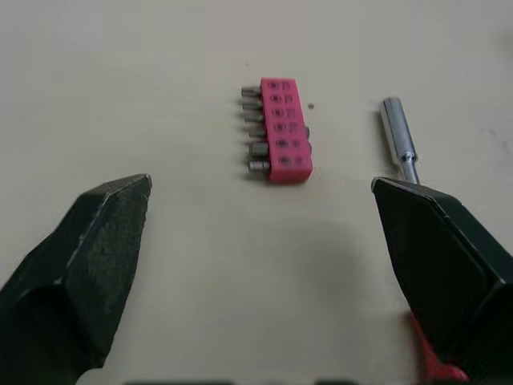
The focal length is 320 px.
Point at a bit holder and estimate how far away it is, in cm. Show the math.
Location: (276, 129)
Opposite edges: (248, 134), (307, 127)
Span in pixels = sqrt((307 - 248)**2 + (134 - 127)**2) = 59 px
True span ~ 2.2 cm
Depth = focal length * true span / span in pixels = 320 * 2.2 / 59 = 11.9 cm
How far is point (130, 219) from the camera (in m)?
0.081
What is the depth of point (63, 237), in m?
0.060
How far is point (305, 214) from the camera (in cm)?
10.8
